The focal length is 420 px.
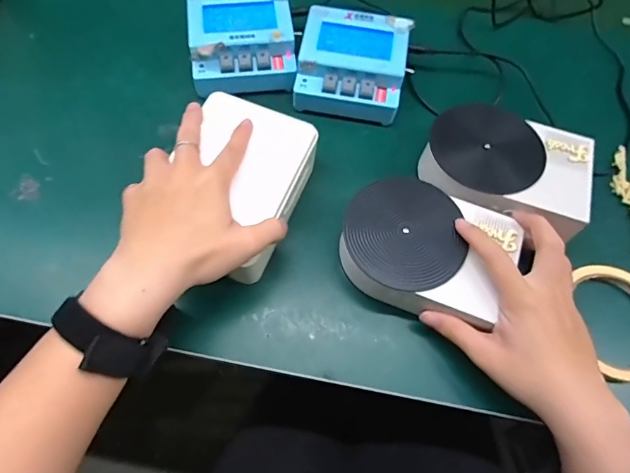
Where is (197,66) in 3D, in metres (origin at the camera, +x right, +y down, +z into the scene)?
(-0.115, -0.165, 0.413)

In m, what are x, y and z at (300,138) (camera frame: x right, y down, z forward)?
(-0.013, -0.083, 0.360)

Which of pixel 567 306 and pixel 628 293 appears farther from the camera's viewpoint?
pixel 628 293

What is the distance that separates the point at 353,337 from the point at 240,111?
8.38 inches

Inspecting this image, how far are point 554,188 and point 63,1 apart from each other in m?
0.54

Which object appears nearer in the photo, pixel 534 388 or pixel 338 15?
pixel 534 388

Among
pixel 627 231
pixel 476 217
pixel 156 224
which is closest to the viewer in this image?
pixel 156 224

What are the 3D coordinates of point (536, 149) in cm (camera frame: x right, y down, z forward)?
(19.0, -7.4, 37.5)

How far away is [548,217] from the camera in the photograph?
34.2 centimetres

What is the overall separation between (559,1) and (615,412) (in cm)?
49.8

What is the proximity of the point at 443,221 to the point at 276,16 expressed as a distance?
26.3 cm

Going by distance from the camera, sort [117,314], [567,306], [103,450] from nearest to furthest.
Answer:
[117,314]
[567,306]
[103,450]

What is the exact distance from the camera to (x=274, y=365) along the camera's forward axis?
33.1 centimetres

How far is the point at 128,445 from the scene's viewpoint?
33.90 inches

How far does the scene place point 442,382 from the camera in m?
0.34

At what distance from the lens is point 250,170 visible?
13.45 inches

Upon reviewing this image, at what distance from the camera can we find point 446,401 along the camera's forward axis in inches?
13.05

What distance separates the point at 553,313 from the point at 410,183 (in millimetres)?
144

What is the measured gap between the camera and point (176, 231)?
0.27m

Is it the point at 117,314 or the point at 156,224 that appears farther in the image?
the point at 156,224

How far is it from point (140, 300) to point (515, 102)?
0.40 metres

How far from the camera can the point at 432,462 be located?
424mm

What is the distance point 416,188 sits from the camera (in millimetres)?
356
